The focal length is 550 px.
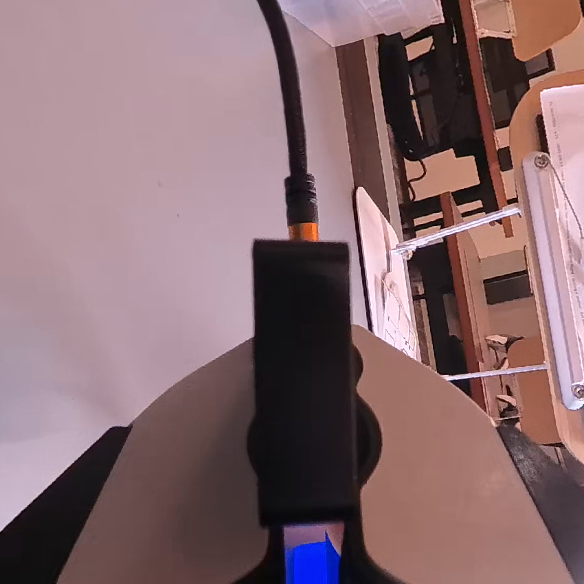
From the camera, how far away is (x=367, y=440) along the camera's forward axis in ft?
0.298

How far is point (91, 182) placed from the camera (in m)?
0.200

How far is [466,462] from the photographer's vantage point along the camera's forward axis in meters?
0.084

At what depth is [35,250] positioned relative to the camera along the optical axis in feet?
0.554

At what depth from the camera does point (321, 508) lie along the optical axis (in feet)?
0.212

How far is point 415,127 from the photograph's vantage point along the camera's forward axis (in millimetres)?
2728

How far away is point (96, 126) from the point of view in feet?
0.688
